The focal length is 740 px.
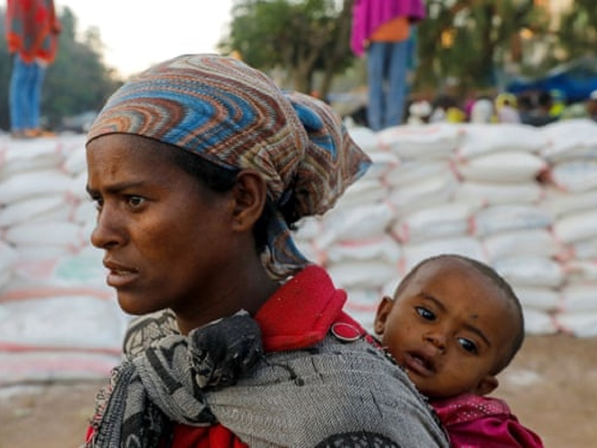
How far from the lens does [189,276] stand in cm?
91

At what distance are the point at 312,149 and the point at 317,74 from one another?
15925 mm

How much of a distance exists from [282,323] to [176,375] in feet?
0.47

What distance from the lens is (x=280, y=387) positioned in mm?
845

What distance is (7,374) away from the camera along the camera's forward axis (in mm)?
3243

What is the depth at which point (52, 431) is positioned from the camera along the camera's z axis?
291 centimetres

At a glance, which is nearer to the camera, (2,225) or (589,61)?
(2,225)

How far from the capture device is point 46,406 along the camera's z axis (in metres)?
3.13

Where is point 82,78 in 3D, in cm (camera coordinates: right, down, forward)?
(-834, -562, 2836)

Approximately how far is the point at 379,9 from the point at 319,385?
4.40 m

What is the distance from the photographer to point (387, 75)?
17.2ft

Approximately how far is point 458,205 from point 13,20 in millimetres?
3142

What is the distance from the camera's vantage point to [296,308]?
92 centimetres

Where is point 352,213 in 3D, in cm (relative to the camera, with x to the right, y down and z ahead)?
(30, -6, 414)

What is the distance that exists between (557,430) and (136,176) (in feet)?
8.62

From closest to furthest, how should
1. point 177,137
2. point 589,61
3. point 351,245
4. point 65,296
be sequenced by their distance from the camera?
point 177,137
point 65,296
point 351,245
point 589,61

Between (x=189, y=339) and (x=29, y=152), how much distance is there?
327cm

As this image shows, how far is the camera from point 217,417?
0.87m

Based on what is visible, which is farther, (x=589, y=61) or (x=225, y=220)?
(x=589, y=61)

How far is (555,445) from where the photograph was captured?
2.87 metres

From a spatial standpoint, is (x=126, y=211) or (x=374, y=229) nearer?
(x=126, y=211)

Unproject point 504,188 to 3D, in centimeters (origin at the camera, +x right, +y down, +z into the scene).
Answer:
(120, -21, 434)

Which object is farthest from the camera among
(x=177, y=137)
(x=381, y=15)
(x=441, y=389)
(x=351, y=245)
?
(x=381, y=15)
